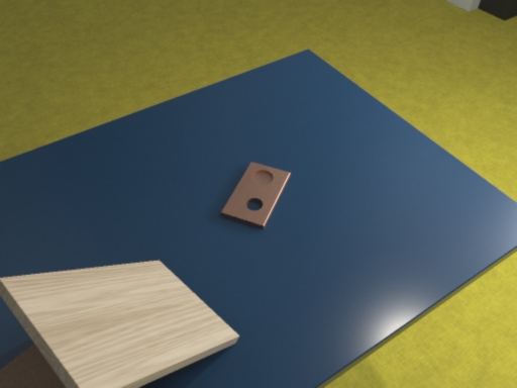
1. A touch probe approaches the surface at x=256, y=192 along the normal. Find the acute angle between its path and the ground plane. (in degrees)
about 89°
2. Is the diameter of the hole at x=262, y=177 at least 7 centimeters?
no
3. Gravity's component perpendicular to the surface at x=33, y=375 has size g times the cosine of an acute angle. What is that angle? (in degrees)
about 0°
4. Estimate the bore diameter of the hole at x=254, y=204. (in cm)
about 3 centimeters
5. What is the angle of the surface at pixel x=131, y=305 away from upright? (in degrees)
about 46°
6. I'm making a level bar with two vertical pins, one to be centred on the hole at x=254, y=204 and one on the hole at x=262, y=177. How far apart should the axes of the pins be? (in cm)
about 6 centimeters
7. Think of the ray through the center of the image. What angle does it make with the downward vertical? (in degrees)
about 41°
